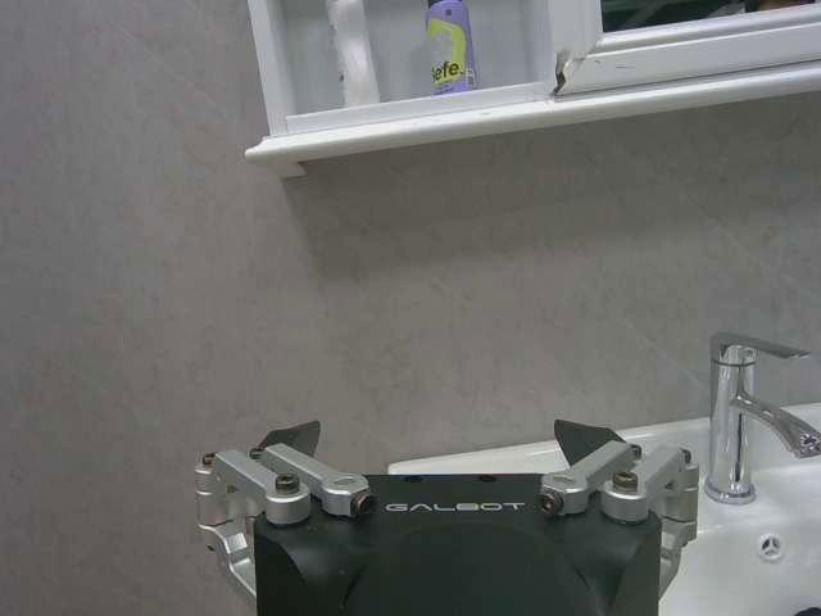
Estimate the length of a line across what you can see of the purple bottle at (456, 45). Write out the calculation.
Actual span ≈ 4.1 cm
Edges: (430, 48), (471, 44)
Span in the image = √((471 − 430)² + (48 − 44)²) = 41 px
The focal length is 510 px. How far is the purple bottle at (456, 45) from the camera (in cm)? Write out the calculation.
Depth = focal length × actual span / span in the image = 510 × 4.1 / 41 = 51.0 cm
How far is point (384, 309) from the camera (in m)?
0.615
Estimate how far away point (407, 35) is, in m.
0.570
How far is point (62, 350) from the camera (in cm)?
61.7
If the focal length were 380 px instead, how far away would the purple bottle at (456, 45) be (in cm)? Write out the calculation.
Depth = focal length × actual span / span in the image = 380 × 4.1 / 41 = 38.0 cm
